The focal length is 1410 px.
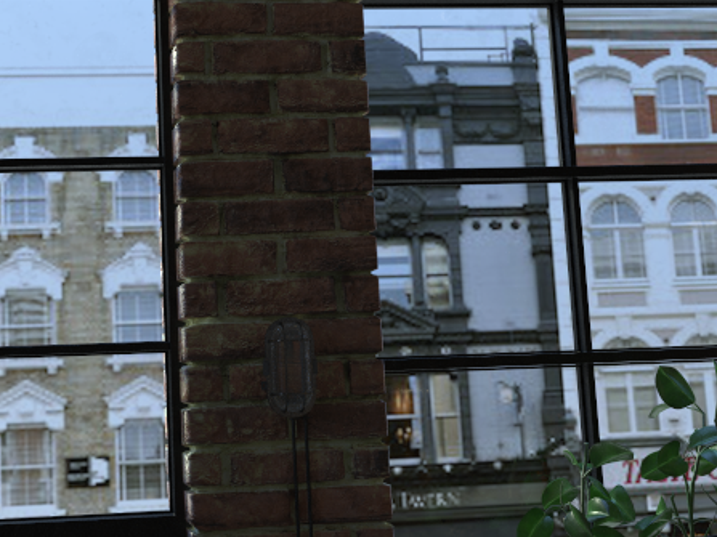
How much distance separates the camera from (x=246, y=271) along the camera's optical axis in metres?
2.26

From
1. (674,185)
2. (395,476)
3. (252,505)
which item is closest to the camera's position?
(252,505)

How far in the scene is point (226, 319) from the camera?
226 centimetres

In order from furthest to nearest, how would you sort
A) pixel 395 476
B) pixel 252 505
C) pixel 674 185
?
1. pixel 674 185
2. pixel 395 476
3. pixel 252 505

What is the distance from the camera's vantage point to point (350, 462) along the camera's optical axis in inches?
90.0

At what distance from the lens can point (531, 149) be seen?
2701 mm

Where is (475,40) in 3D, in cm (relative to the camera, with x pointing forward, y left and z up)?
(270, -22, 43)

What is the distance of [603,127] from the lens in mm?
2739

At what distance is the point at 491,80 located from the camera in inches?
106

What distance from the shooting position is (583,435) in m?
2.68

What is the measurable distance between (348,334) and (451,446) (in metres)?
0.43

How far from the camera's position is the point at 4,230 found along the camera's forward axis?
91.3 inches

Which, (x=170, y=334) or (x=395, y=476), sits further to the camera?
(x=395, y=476)

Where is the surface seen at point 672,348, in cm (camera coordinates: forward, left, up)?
(273, -58, -14)

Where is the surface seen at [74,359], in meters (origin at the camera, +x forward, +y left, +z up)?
(2.33, 0.47, -0.15)

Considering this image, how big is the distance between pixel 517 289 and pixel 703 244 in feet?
1.24

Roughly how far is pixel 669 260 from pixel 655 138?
0.23 m

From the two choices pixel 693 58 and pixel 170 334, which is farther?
pixel 693 58

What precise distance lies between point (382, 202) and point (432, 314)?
0.22 m

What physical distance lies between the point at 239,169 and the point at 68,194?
31 cm

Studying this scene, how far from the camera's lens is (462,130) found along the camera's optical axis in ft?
8.78

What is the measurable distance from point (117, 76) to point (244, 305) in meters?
0.47
